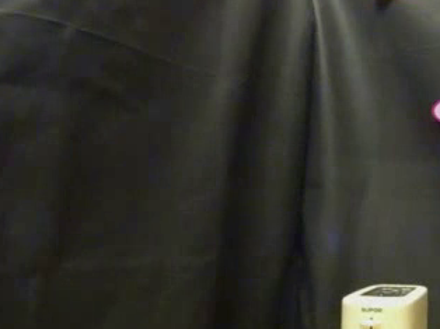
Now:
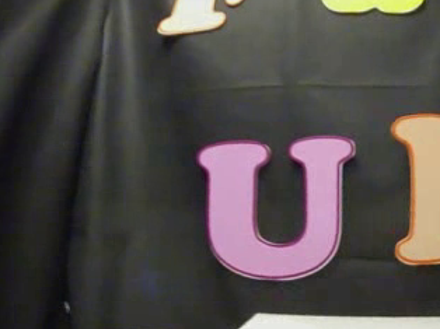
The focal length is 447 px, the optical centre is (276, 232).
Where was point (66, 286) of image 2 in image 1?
[302, 237]
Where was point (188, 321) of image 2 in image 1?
[424, 270]
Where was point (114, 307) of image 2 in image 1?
[351, 256]
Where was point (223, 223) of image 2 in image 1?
out of view
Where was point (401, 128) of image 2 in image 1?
out of view
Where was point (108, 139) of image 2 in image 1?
[339, 96]
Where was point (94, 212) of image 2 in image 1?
[332, 166]
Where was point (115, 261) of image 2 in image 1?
[354, 214]
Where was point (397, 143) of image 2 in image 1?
out of view
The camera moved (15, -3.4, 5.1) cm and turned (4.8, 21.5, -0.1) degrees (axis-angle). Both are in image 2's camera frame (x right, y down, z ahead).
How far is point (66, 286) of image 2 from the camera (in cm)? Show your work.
Match in image 1: (302, 237)
Lens distortion: too large to triangulate
Depth ≈ 90.8 cm
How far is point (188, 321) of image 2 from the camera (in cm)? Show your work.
Match in image 1: (424, 270)
Lens distortion: too large to triangulate
Depth ≈ 88.1 cm
